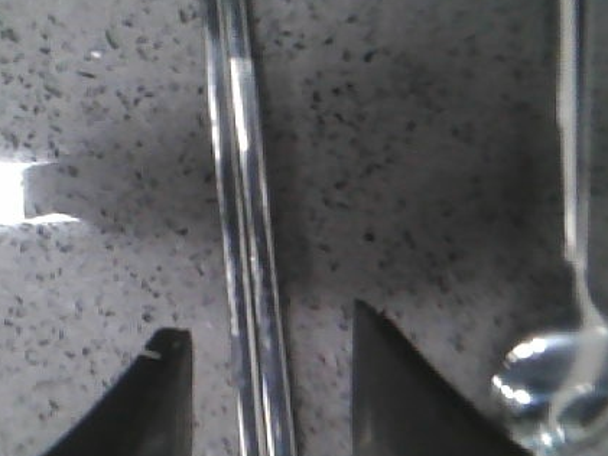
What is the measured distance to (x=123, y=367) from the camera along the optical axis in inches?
6.63

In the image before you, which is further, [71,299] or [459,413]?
[71,299]

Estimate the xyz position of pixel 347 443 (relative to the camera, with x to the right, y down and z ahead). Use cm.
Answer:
(1.1, 5.3, 18.2)

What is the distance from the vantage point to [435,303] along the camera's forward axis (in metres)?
0.17

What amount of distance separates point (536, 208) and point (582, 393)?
0.05 meters

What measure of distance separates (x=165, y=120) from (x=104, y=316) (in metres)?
0.05

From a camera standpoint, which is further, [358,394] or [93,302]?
[93,302]

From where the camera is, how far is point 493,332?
177mm

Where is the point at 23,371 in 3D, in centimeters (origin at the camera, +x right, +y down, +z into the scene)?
(-6.5, 3.3, 16.5)

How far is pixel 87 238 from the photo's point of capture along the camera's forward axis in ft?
0.52

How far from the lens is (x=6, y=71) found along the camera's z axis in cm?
14.6

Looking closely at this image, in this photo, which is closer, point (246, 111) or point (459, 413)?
point (459, 413)

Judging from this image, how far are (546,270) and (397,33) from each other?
0.220 ft

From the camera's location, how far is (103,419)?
3.37 inches

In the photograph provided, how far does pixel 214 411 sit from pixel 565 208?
0.10 m

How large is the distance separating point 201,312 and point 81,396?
0.115 ft

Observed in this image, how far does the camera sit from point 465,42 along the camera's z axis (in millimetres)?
157

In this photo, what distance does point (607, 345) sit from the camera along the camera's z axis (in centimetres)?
17.4

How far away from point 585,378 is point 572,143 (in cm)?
5.6

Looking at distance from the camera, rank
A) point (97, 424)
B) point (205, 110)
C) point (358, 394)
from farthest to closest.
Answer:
point (205, 110) → point (358, 394) → point (97, 424)

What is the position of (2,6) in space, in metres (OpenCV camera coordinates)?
(-0.062, -0.046, 0.142)

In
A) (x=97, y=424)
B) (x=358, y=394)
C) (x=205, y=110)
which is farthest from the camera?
(x=205, y=110)

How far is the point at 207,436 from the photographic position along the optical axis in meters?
0.18
